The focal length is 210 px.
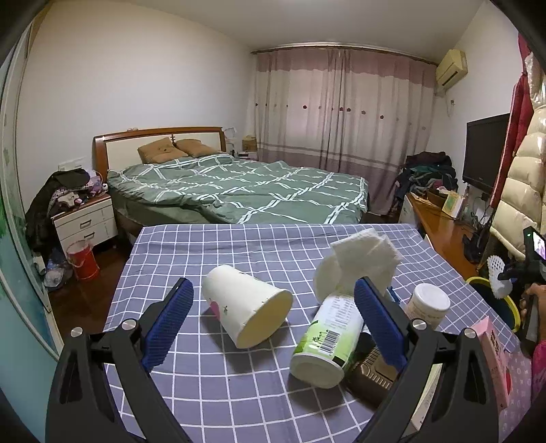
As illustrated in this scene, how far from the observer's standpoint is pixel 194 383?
147 millimetres

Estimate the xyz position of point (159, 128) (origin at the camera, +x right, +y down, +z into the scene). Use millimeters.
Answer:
(-1273, -1100, 1976)

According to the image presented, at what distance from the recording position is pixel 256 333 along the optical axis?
19.1 cm

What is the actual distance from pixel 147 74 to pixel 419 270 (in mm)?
2710

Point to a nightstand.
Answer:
(85, 222)

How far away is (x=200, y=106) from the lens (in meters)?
2.415

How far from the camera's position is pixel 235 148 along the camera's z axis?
11.048ft

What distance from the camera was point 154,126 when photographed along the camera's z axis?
193.2 cm

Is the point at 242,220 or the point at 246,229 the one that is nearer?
the point at 246,229

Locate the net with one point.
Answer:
(495, 277)

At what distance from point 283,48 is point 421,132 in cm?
256.5

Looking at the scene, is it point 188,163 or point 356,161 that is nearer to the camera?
point 188,163

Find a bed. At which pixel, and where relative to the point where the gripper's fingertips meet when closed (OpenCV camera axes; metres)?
[239, 187], offset (-0.215, -0.283, 1.254)

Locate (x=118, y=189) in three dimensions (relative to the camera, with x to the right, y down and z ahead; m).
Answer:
(-1.251, -0.292, 1.366)

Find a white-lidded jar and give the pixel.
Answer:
(426,302)

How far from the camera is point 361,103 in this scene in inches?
95.98

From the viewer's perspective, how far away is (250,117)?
3303 millimetres

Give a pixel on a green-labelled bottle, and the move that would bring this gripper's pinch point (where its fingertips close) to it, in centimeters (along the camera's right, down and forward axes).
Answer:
(329, 337), offset (5.0, 6.2, 2.6)

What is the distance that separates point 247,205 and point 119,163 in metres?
1.595

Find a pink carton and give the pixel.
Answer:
[491, 354]

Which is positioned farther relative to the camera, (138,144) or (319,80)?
(319,80)

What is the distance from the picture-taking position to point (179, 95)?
2067 mm

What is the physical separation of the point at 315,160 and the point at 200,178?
1.982 m
